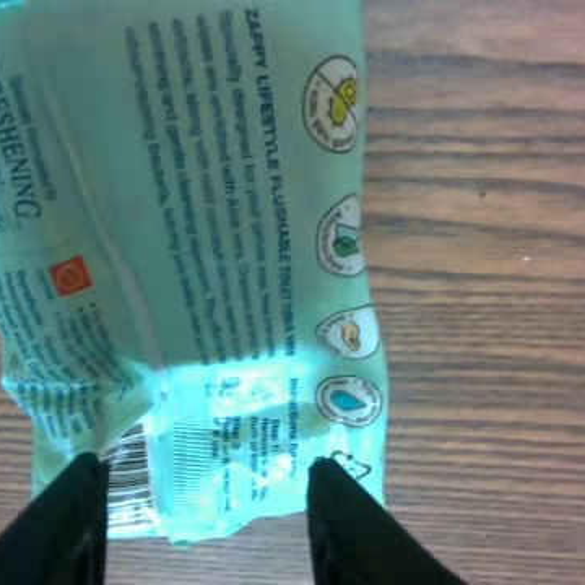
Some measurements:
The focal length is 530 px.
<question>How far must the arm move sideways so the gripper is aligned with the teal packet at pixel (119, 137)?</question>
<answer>Left: 1.7 cm.</answer>
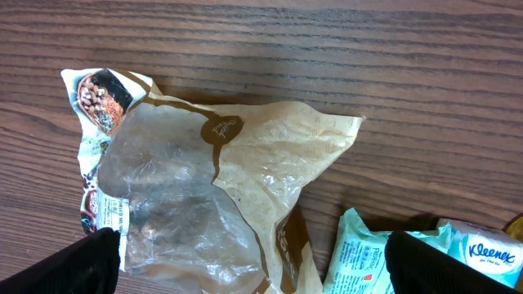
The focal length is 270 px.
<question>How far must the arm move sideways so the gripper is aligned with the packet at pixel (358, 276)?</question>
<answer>Right: 6.9 cm.</answer>
